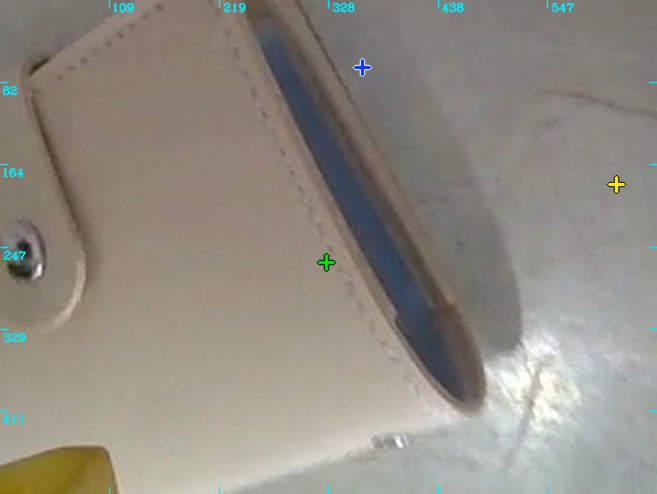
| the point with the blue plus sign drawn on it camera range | 15 centimetres |
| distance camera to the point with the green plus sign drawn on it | 14 centimetres |
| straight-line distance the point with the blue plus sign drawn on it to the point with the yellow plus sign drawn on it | 4 centimetres |
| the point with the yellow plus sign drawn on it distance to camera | 14 centimetres |
